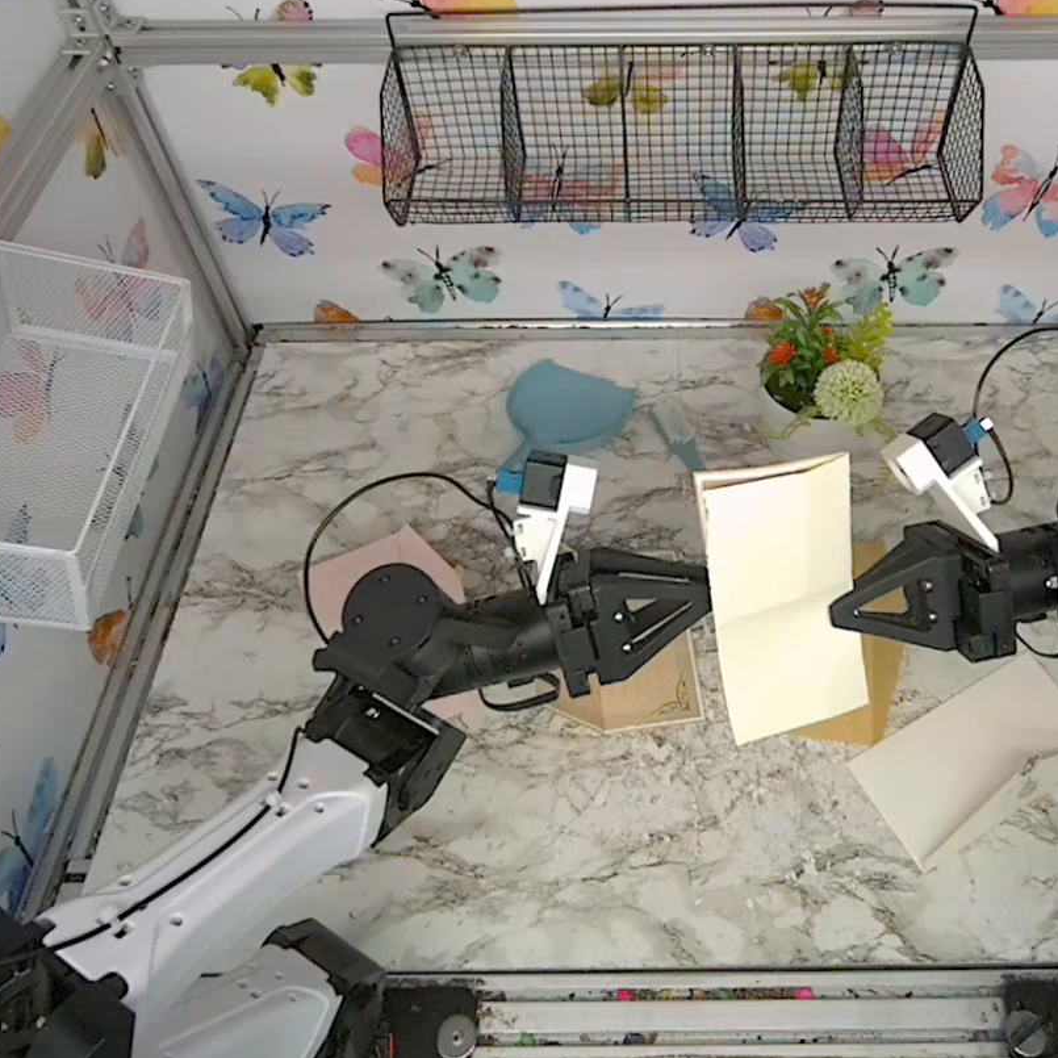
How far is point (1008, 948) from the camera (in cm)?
80.1
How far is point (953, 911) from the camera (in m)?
0.821
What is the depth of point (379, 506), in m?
1.079
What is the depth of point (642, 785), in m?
0.886
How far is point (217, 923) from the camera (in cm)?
47.3
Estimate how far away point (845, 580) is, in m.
0.631
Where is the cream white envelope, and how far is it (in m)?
(927, 780), 0.882 m
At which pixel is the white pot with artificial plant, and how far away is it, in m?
(822, 359), 0.998 m
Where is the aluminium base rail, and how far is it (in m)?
(582, 1041), 0.767 m
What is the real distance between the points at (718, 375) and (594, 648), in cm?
62.7
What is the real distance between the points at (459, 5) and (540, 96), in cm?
11.2
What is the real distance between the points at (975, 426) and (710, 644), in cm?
21.9
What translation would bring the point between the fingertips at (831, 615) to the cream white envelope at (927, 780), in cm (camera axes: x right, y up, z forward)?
12.7, -19.2, 24.1
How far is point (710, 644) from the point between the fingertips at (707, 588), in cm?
4.1
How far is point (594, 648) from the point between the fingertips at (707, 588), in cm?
8.8
